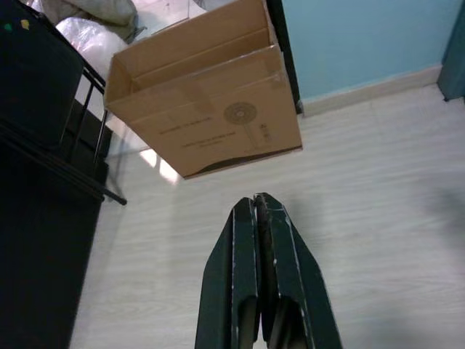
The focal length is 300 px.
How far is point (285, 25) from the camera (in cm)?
73.2
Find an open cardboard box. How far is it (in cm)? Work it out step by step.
Location: (211, 109)
Opposite edges: (114, 114), (286, 69)
Span in pixels = √((286 - 114)² + (114 - 69)²) = 178 px
Real span ≈ 44.5 cm
Distance = focal length × real span / span in pixels = 300 × 44.5 / 178 = 75.0 cm
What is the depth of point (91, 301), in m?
0.949
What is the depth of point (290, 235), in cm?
7.8
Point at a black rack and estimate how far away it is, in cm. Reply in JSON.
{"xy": [43, 146], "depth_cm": 83.7}
